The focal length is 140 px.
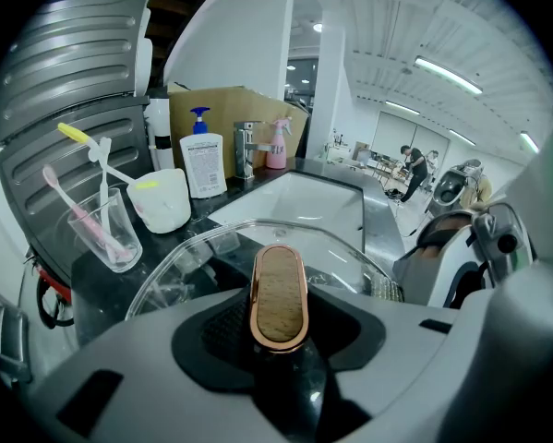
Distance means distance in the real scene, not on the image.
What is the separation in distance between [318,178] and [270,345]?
1.868 ft

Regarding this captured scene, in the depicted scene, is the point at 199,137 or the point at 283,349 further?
the point at 199,137

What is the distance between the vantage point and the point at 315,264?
18.7cm

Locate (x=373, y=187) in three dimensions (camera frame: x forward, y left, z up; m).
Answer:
(0.497, -0.395, 0.137)

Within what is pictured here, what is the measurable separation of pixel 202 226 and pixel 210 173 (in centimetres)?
13.2

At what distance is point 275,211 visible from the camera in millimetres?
320

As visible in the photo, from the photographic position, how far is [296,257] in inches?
4.62

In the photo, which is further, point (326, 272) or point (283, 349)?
point (326, 272)

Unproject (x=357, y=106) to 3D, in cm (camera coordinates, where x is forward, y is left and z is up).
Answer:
(431.6, -337.8, 473.7)

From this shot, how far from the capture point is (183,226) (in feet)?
0.745

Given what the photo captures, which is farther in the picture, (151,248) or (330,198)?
(330,198)

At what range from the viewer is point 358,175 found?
24.66 inches

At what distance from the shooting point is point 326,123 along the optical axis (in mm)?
1352

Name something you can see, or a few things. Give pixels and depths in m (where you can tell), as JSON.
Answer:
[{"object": "white cup", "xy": [166, 200], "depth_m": 0.182}, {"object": "pump bottle", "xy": [203, 163], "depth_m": 0.270}, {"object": "handle", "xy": [279, 296], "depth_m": 0.096}, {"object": "glass pot lid", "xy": [209, 250]}, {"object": "clear cup", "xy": [129, 237]}]

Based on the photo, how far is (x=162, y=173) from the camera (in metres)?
0.212

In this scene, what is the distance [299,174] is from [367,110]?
6.767 metres

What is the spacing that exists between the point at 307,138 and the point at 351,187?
1.387m

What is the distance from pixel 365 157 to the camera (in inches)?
194.70
